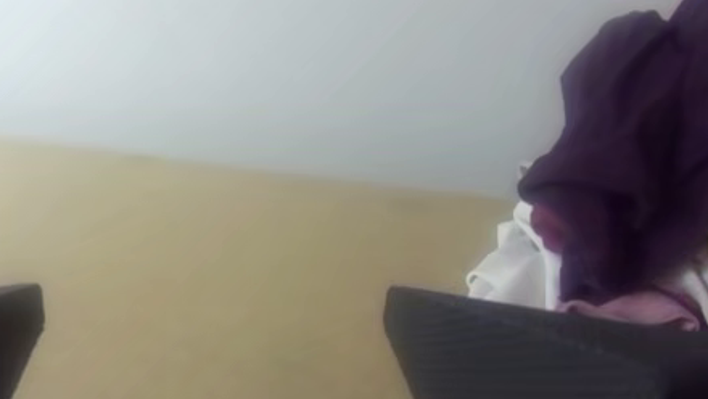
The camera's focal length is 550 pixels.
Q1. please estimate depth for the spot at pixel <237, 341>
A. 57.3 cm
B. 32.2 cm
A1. B.

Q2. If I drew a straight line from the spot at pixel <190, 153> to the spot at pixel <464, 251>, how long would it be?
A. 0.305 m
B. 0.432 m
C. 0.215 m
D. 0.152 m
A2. B.

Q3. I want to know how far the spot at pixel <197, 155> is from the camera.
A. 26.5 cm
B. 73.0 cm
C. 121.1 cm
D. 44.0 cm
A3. B.

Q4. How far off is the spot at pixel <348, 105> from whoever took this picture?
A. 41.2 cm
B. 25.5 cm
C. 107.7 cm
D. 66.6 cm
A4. D.

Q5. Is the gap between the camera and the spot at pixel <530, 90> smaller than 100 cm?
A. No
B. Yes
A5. B.

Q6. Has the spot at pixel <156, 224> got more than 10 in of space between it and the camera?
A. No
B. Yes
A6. B.

